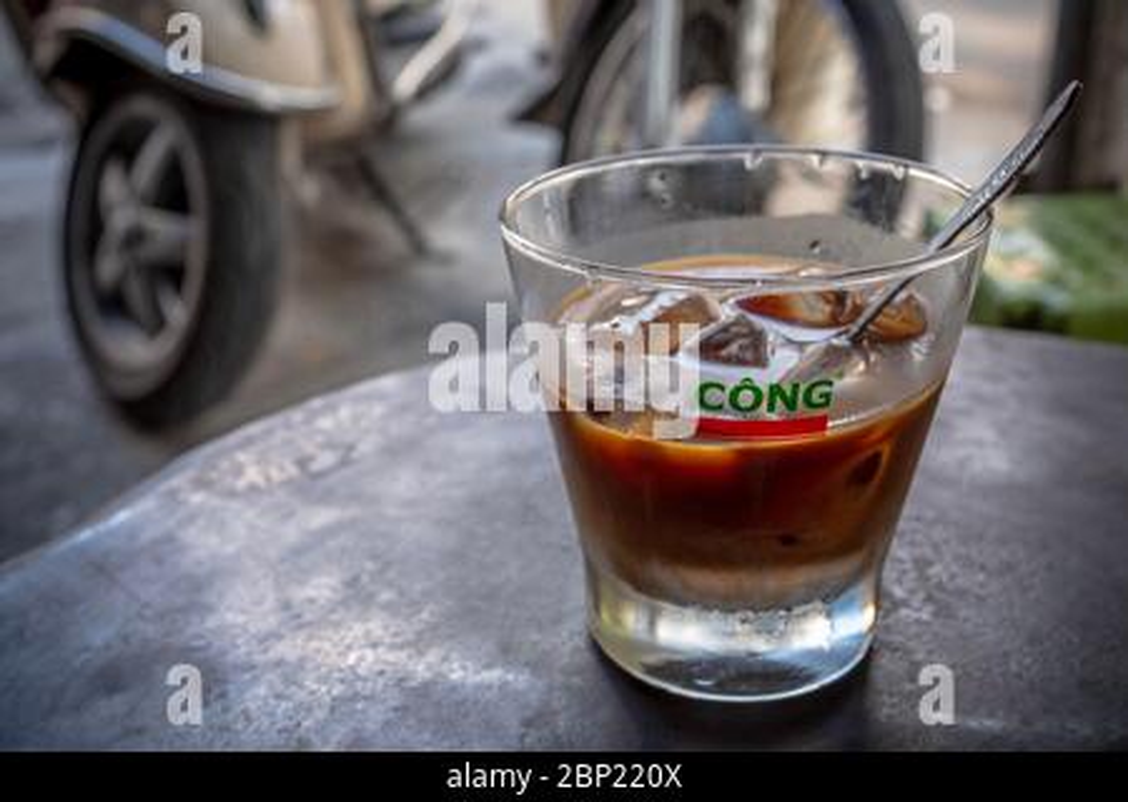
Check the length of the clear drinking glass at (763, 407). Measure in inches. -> About 4.0 inches
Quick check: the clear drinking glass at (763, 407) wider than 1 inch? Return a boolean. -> True
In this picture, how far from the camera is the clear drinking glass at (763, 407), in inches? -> About 12.9 inches
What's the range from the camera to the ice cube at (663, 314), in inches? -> About 12.8 inches
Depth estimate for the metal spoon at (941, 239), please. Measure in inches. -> About 13.5 inches
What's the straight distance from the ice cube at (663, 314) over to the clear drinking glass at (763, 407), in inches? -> About 0.9 inches
